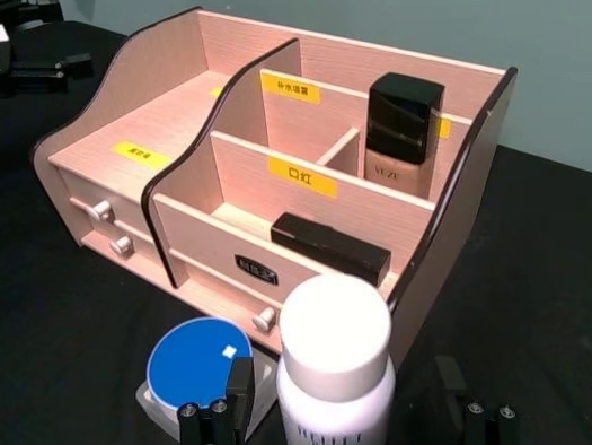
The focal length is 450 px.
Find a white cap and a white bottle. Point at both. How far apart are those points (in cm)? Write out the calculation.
White cap: at (334, 323), depth ≈ 14.0 cm
White bottle: at (334, 380), depth ≈ 13.4 cm
Offset in the image plane ≈ 1.6 cm
Depth offset = 14.0 - 13.4 = 0.6 cm
Total distance = √(offset in the image plane² + depth offset²) = √(1.6² + 0.6²) = 1.7 cm
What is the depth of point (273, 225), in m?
0.287
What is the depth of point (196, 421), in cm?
13.4
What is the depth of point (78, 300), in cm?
32.4
